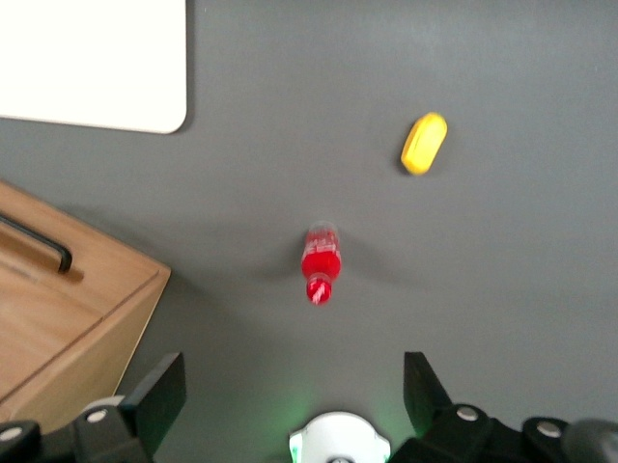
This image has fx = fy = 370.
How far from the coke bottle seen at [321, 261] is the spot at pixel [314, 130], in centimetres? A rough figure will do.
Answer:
About 20 cm.
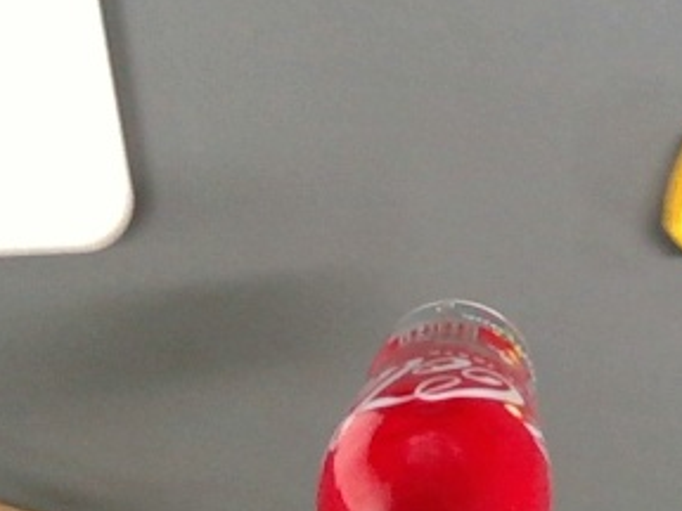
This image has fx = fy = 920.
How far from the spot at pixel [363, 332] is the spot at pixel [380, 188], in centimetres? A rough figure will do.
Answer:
About 9 cm.
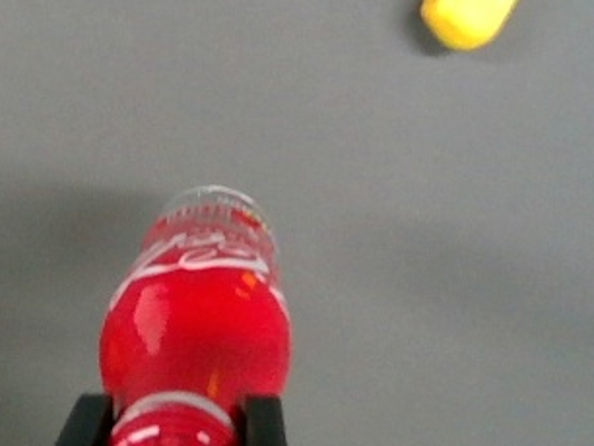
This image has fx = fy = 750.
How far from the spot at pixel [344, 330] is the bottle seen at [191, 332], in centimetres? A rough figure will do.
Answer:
About 34 cm.
